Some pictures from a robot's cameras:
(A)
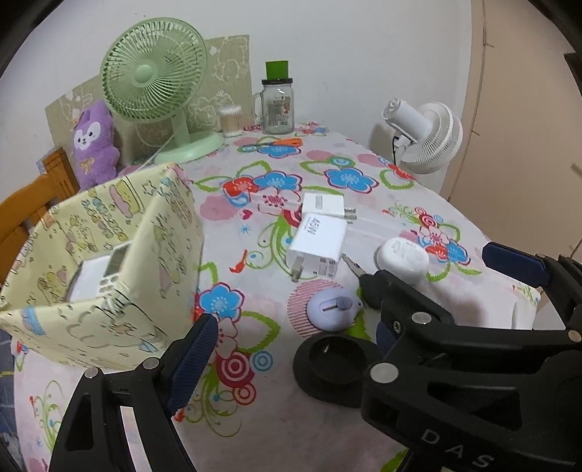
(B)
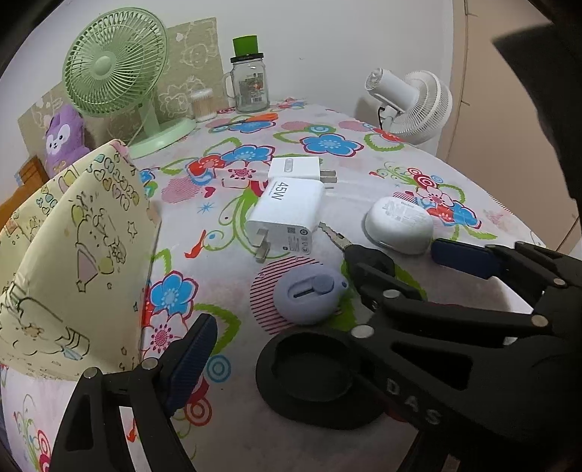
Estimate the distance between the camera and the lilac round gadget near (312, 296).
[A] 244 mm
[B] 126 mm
[B] 126 mm
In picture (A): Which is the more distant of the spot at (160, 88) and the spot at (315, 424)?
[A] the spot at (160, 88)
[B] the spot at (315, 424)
[A] the spot at (160, 88)
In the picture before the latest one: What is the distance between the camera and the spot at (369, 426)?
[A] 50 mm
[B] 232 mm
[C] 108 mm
[C] 108 mm
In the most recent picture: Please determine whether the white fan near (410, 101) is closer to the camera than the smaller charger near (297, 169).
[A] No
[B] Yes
[A] No
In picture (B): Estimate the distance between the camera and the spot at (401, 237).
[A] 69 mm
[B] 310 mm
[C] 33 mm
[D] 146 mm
[D] 146 mm
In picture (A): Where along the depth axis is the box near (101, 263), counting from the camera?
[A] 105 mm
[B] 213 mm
[B] 213 mm
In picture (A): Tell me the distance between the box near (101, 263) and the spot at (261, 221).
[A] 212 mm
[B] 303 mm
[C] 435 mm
[A] 212 mm
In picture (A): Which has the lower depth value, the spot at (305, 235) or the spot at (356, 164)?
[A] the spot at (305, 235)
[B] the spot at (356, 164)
[A] the spot at (305, 235)
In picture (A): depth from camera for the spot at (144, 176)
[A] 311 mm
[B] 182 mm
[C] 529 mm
[B] 182 mm
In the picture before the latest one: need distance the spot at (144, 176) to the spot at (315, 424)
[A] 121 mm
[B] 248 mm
[B] 248 mm
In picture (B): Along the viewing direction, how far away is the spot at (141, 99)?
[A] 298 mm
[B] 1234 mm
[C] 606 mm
[A] 298 mm
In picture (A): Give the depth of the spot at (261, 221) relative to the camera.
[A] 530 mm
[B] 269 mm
[B] 269 mm
